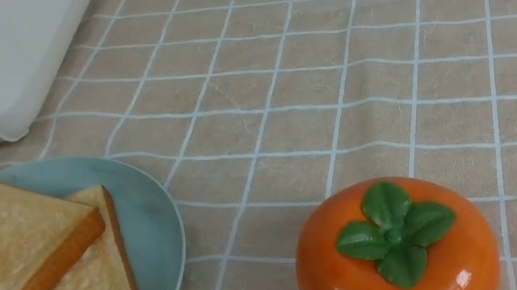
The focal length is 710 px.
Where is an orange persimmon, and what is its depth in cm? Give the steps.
Pixel: (398, 262)
Endpoints: (296, 266), (499, 266)
Apparent size = 499 - 296 = 203 px
True size ≈ 8.7 cm
Depth = focal length * true size / apparent size = 710 * 8.7 / 203 = 30.4 cm
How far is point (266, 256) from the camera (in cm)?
37.2
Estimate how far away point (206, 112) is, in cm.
46.7
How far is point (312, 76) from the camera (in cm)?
47.4
